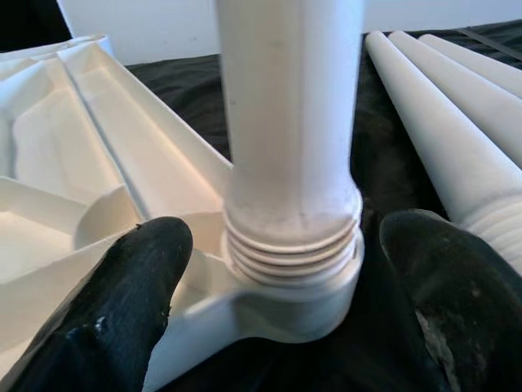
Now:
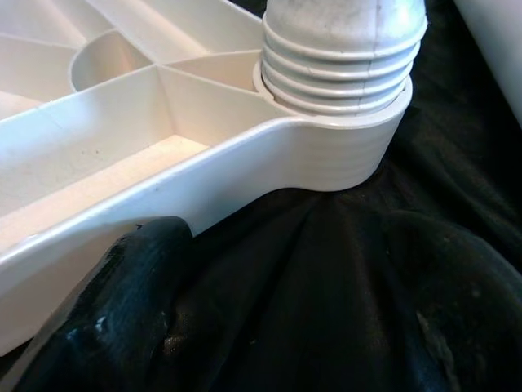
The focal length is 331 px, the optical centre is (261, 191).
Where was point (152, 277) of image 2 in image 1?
on the gripper
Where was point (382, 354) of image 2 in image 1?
out of view
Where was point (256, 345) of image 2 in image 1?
out of view
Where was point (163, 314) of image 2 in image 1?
on the gripper
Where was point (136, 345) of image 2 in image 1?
on the gripper
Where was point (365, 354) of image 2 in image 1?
out of view
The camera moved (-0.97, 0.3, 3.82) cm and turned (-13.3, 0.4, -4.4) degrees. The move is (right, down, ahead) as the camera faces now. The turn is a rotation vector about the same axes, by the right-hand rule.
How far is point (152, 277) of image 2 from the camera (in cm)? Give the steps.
Same point in image 1: it moves with the camera, so can't triangulate
Depth ≈ 7.0 cm
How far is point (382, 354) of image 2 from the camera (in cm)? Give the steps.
Same point in image 1: out of view, so can't triangulate
Depth ≈ 8.6 cm
